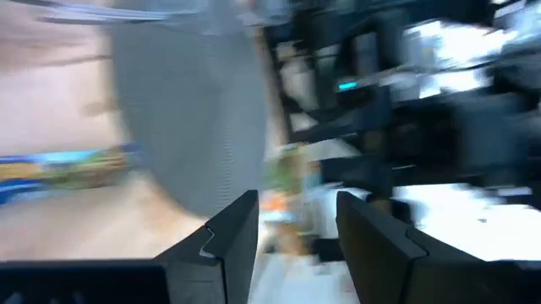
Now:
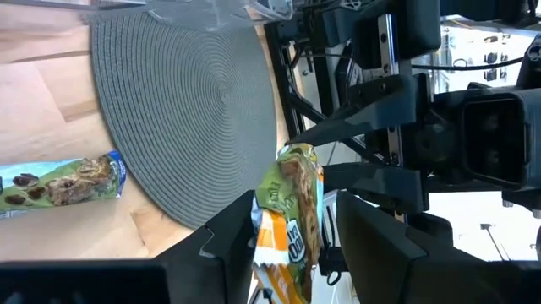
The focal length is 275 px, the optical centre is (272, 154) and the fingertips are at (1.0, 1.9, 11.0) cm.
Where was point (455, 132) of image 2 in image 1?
[423, 132]
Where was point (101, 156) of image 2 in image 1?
[117, 146]
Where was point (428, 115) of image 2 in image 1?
[401, 118]
